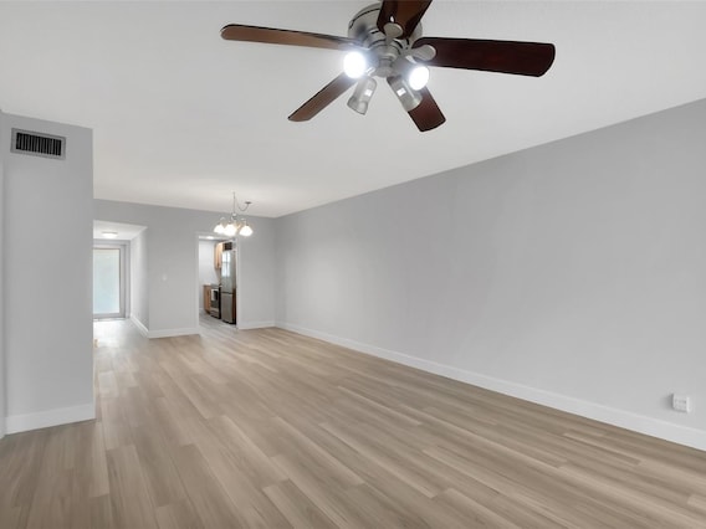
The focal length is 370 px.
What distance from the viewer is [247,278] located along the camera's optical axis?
799 centimetres

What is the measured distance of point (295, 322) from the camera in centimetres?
761

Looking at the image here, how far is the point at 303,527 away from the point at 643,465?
2.25 m

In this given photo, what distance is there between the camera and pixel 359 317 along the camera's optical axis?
584 cm

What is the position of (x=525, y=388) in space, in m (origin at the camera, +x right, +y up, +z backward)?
(1.71, -1.23, -3.62)

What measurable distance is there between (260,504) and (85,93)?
9.51 feet

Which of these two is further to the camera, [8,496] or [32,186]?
[32,186]

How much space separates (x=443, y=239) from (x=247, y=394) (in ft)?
9.33

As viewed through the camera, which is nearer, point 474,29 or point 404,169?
point 474,29

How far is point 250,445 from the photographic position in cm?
272

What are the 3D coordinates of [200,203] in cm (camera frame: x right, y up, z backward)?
(-271, 110, -655)

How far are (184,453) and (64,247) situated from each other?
2.02 meters

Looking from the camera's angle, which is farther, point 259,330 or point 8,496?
point 259,330

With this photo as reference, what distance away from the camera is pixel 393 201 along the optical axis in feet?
17.2

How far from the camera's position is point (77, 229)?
3171 mm

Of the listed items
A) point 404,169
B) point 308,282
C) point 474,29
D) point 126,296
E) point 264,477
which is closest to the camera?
point 474,29

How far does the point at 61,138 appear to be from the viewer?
10.2 ft

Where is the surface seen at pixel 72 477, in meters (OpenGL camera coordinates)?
(-1.74, -1.33, -2.30)

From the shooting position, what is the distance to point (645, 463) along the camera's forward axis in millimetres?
2421

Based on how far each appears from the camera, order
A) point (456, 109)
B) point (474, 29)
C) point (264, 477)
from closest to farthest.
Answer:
point (474, 29) → point (264, 477) → point (456, 109)

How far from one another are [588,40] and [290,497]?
3.01m

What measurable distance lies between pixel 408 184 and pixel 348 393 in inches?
111

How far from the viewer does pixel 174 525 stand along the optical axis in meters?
1.84
